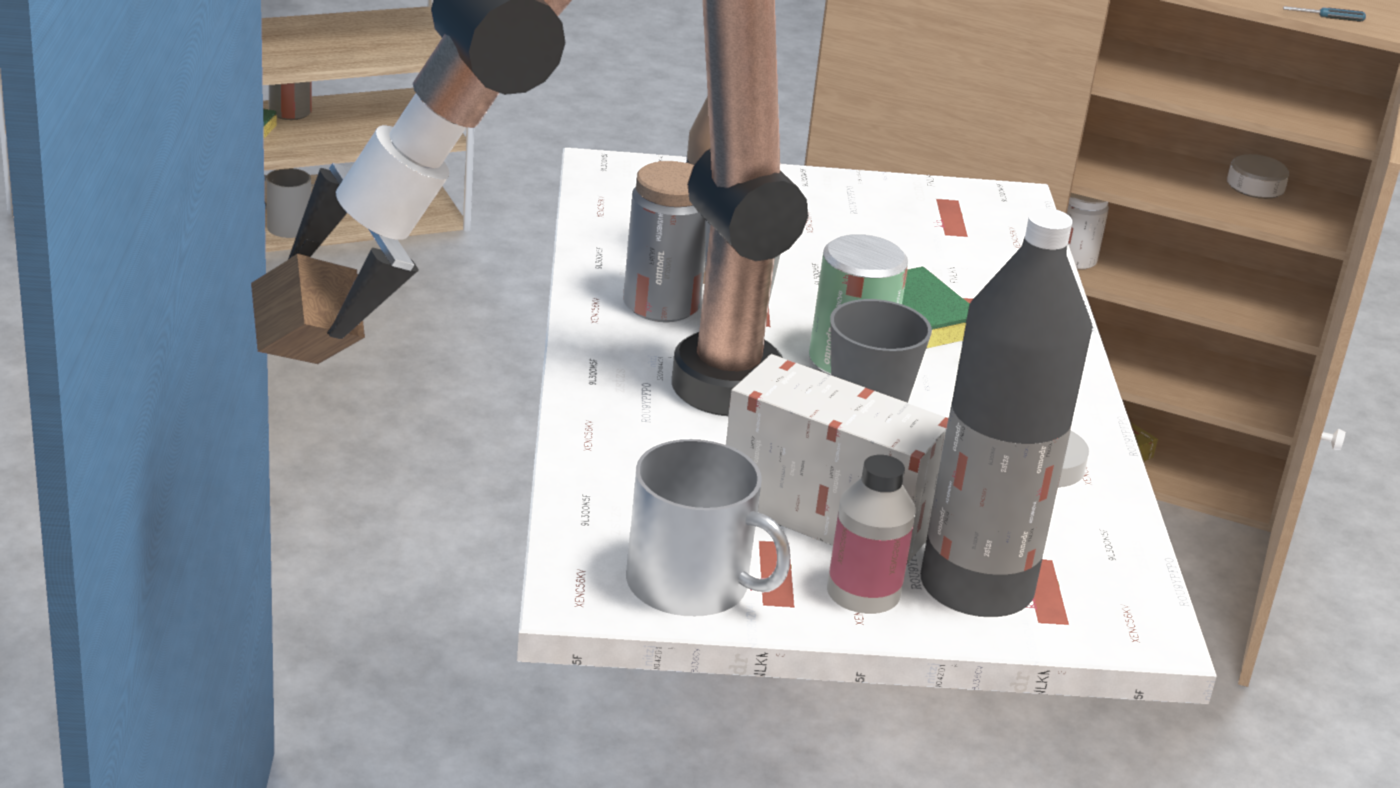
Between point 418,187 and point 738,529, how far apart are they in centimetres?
33.6

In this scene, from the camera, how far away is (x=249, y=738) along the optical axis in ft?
7.900

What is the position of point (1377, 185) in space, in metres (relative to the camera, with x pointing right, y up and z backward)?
(0.854, 0.263, -2.683)

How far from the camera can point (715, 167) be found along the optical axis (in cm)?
169.7

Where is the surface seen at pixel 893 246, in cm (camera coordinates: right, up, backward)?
(16.7, 12.7, -183.8)

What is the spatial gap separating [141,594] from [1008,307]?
0.745m

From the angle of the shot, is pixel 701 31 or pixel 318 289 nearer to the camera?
pixel 318 289

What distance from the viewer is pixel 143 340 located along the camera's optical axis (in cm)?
165.8

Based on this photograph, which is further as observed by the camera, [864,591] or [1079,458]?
[1079,458]

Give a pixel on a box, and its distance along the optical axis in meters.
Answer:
[828,444], 1.602 meters

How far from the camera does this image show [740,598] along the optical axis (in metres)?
1.571

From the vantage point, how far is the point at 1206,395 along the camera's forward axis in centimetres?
325.3

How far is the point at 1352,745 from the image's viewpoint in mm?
2844

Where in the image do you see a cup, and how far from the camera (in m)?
(878, 345), 1.802 m

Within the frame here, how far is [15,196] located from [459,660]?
158.0 cm

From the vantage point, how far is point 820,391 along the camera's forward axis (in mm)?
1634

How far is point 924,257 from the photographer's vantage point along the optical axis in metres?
2.064

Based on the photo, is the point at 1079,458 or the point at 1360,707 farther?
the point at 1360,707

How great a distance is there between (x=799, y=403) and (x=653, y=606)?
7.62 inches
